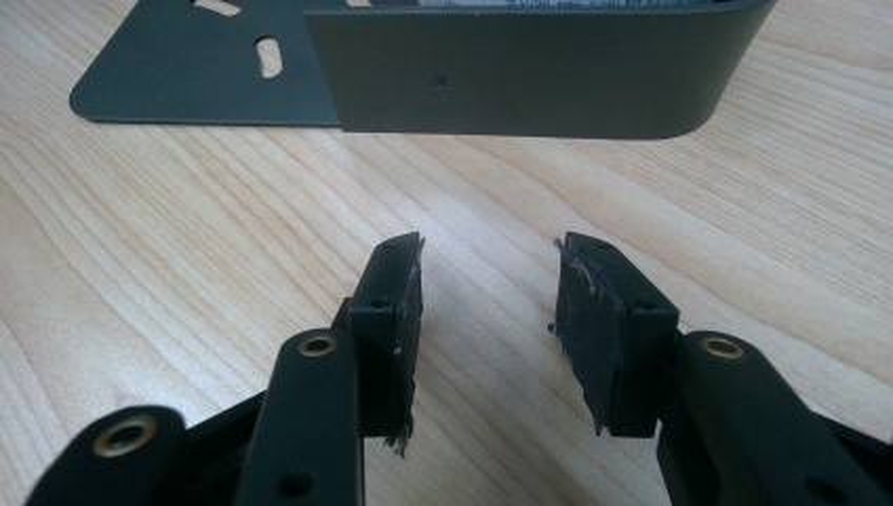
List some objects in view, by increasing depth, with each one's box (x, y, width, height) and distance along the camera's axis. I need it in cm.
black metal bracket: [554, 232, 339, 272], 5.6 cm
black metal bracket: [29, 234, 394, 272], 6.7 cm
black metal bracket: [70, 0, 705, 139], 12.0 cm

